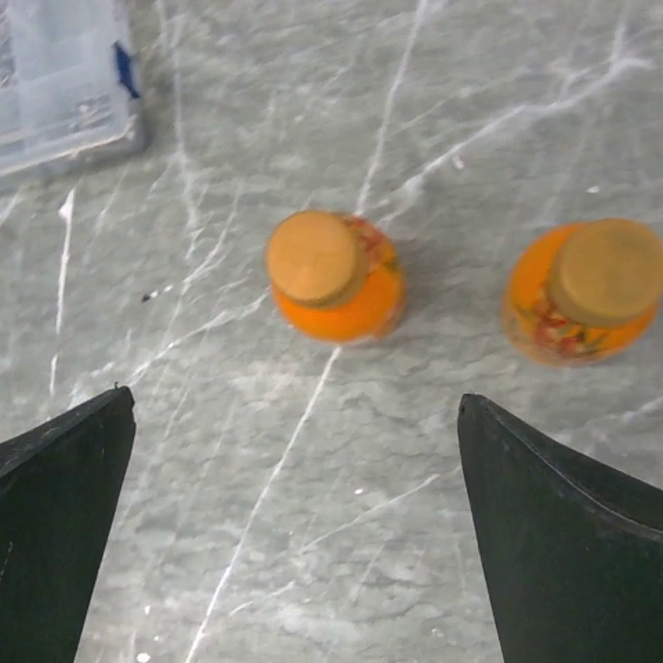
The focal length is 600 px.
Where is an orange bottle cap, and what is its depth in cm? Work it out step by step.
Position in the image: (612, 270)
Edge pixels: (595, 325), (625, 220)
Apparent size = √((625 - 595)² + (325 - 220)²) = 109 px
True size ≈ 4.0 cm
Depth = focal length · true size / apparent size = 600 · 4.0 / 109 = 22.0 cm
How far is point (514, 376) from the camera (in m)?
0.338
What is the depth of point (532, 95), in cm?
35.1
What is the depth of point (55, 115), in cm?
37.4
